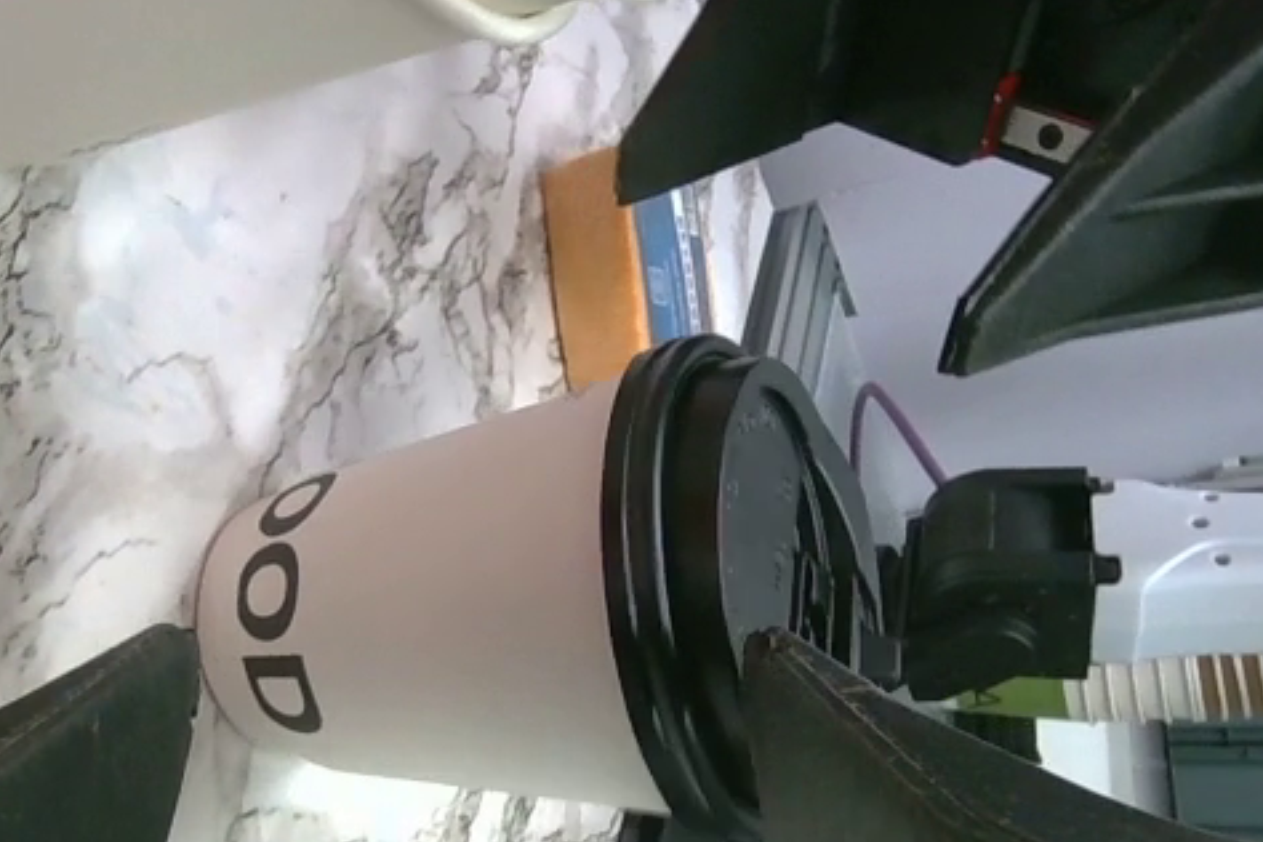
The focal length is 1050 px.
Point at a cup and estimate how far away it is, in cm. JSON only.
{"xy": [512, 603], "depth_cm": 16.8}
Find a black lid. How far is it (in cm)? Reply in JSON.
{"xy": [736, 534], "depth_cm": 16.2}
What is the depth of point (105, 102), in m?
0.156
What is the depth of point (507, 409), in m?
0.337
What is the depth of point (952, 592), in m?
0.425
